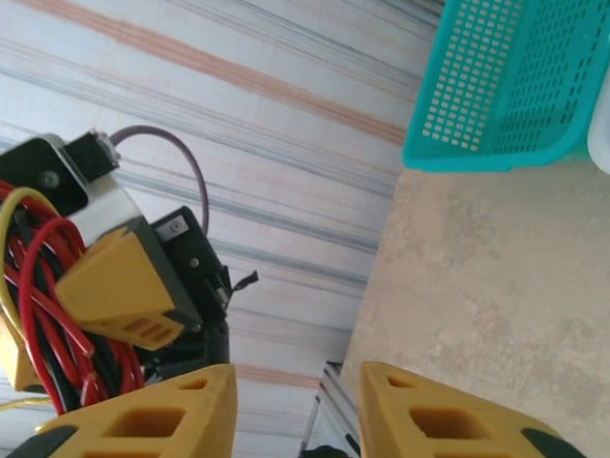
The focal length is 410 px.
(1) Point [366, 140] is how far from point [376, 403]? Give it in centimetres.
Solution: 75.3 centimetres.
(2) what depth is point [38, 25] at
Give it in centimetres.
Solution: 60.5 centimetres.
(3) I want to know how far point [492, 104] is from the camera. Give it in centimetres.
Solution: 54.4 centimetres.
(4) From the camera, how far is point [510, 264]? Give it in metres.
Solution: 0.469 metres.
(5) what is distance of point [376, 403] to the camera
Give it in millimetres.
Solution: 73 millimetres.
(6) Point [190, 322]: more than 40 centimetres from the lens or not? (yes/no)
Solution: No.
